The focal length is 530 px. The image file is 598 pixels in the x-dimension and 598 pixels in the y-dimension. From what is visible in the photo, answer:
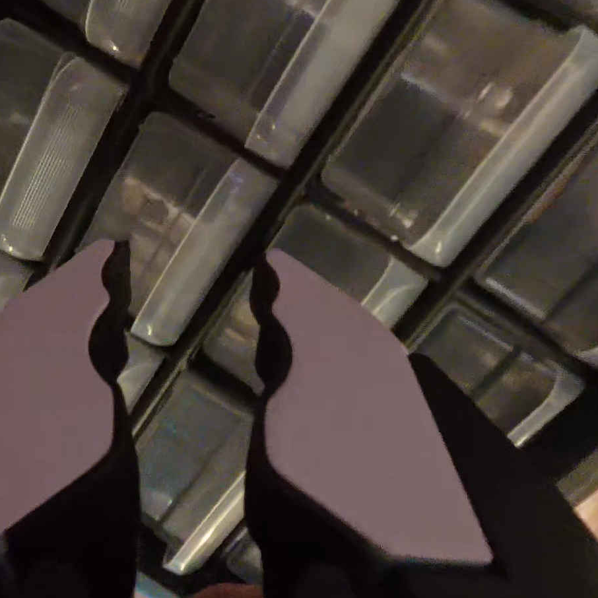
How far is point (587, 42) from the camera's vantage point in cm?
12.2

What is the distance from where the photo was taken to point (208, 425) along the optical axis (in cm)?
16.0

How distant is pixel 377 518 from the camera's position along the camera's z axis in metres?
0.07

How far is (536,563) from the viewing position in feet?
0.23

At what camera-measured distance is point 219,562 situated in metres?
0.17

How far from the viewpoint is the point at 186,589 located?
6.48 inches

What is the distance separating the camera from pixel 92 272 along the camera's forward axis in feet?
0.34
